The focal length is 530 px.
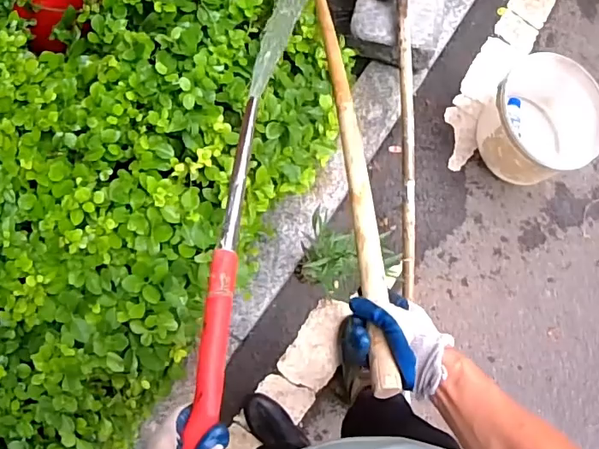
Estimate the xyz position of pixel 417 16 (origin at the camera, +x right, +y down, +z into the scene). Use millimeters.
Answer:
(300, -526, 1240)

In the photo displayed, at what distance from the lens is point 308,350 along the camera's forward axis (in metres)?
1.32

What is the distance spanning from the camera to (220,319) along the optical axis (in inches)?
21.68

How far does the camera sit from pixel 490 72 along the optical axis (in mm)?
1441

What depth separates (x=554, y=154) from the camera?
4.512 ft

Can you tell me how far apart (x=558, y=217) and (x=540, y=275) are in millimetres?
172

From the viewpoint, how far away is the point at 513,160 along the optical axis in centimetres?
123.7

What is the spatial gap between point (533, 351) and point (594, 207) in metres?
0.45

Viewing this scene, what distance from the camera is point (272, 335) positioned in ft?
4.38

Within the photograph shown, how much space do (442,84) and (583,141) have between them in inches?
17.12

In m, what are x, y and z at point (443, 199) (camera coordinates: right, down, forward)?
(0.389, -0.064, 1.385)

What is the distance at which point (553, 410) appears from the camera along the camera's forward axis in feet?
4.16

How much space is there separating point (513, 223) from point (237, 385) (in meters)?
0.85

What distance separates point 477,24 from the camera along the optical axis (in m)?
1.44

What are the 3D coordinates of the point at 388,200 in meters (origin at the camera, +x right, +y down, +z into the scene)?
(0.237, -0.063, 1.391)

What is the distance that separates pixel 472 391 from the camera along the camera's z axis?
0.49 metres
